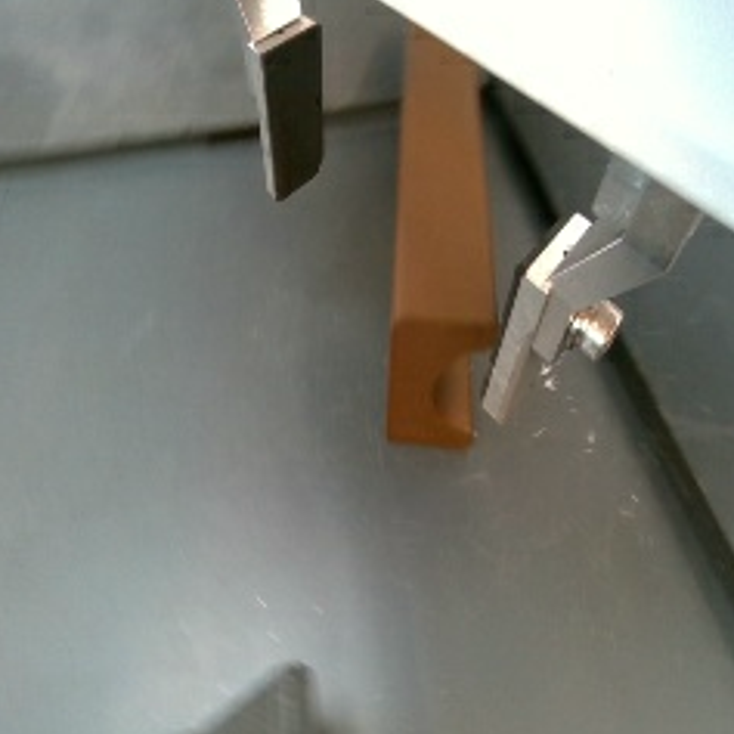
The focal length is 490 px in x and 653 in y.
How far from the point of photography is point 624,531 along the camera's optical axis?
15.1cm

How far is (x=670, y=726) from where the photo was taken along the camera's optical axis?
0.126 metres

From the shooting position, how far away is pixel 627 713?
127 millimetres

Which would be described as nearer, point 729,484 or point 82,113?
point 729,484

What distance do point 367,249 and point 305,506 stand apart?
9.3 cm

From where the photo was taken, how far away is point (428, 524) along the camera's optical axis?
152 millimetres

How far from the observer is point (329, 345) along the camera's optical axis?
0.610ft

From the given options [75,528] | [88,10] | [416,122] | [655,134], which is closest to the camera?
[655,134]

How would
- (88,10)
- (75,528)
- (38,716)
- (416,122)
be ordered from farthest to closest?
1. (88,10)
2. (416,122)
3. (75,528)
4. (38,716)

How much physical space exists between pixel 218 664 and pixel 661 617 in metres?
0.125

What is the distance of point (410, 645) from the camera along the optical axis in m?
0.135

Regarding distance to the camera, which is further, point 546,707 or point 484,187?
point 484,187

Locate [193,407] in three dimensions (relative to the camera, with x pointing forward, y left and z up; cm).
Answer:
(17.3, 6.2, -1.1)

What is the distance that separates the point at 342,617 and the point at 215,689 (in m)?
0.037

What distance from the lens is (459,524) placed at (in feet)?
0.498

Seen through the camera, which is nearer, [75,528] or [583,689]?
[583,689]

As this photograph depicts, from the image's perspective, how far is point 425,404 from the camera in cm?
15.1

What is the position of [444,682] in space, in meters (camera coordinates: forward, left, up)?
(0.131, -0.021, -0.064)

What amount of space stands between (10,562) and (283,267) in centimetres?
12.3

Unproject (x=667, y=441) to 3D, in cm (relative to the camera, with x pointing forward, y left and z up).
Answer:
(16.0, -9.8, -1.8)

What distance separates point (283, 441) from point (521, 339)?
8.7 cm

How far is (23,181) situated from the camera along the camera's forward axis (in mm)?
236
